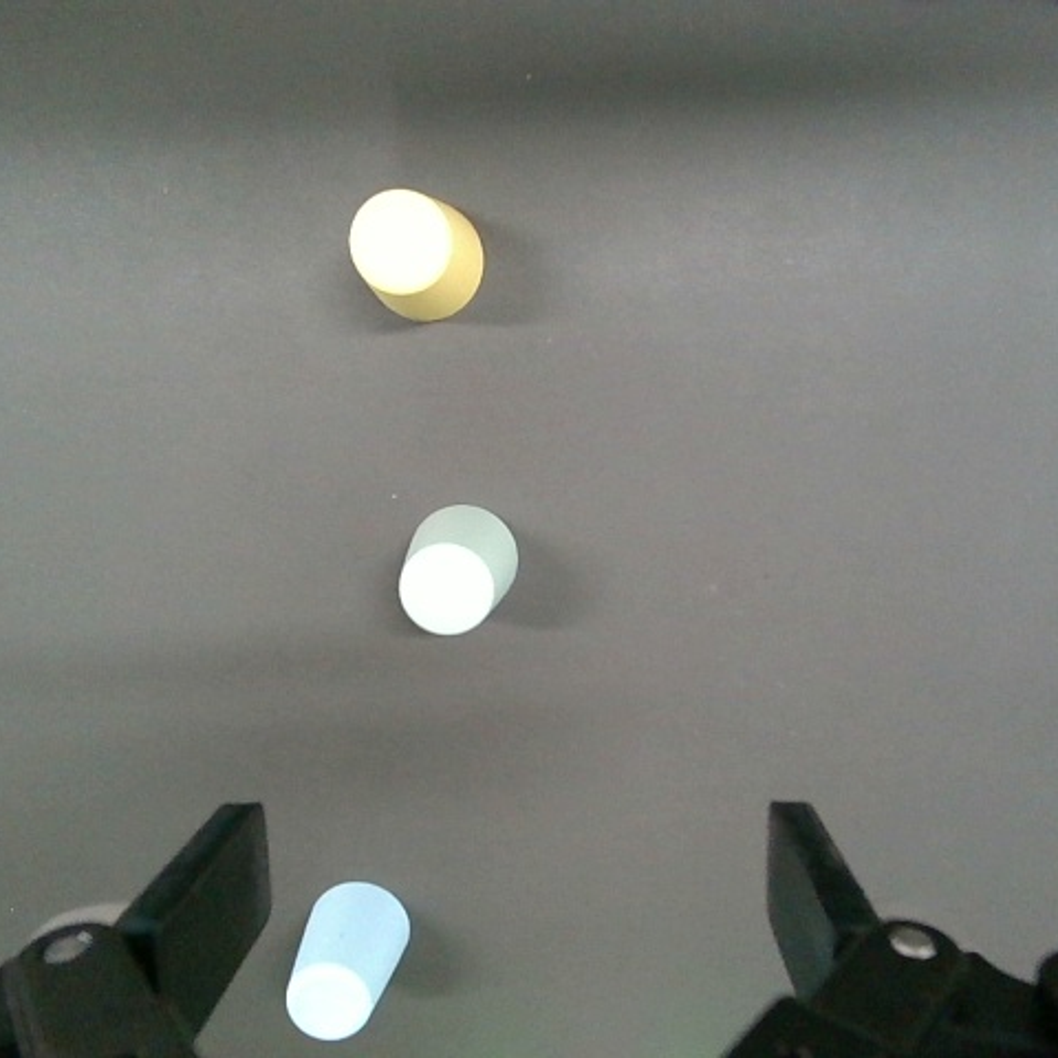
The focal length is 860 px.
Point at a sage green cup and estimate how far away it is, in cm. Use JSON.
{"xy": [457, 569], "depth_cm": 50.3}
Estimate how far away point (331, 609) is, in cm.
60.1
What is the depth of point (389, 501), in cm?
58.6
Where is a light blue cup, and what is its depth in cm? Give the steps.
Position in the image: (349, 962)
Opposite edges: (301, 940), (390, 984)
Apparent size = sqrt((390 - 301)^2 + (984 - 940)^2) = 99 px
Real size ≈ 6.9 cm
Distance from the camera = focal length * real size / apparent size = 860 * 6.9 / 99 = 59.9 cm
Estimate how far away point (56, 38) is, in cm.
53.6
